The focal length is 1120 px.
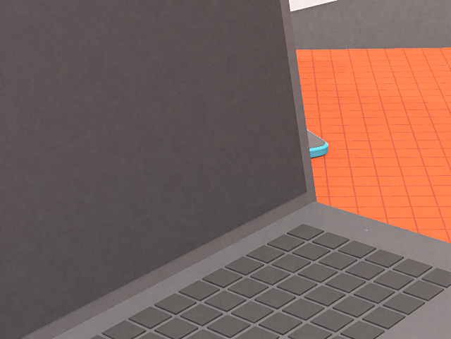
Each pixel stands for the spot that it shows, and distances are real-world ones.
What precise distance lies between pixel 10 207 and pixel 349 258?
204mm

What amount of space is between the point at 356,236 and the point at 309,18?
3594 millimetres

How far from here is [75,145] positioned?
572mm

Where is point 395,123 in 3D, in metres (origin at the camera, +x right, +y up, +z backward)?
(0.135, 0.036, -0.889)

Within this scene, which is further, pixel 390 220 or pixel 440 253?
pixel 390 220

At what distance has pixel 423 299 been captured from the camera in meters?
0.60

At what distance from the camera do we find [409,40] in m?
3.89

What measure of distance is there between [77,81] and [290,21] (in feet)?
0.57

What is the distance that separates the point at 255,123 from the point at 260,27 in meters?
0.06

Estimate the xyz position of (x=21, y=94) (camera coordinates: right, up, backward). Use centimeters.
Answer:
(-9.9, 3.6, -54.5)

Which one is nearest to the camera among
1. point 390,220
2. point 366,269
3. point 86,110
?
point 86,110

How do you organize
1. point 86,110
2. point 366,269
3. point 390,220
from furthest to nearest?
1. point 390,220
2. point 366,269
3. point 86,110

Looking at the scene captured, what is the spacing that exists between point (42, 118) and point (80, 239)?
68 mm

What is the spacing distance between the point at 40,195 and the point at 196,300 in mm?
106

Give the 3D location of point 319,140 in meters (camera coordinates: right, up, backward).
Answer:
(0.070, 0.022, -0.836)

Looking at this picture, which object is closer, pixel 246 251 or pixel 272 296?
pixel 272 296

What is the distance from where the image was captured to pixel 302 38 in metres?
3.95

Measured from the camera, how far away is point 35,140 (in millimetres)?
553

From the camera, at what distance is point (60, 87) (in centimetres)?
56.2

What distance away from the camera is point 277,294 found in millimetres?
605

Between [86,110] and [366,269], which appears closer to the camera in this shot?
[86,110]

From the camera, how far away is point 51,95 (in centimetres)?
55.8

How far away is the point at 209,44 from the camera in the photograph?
0.64 meters
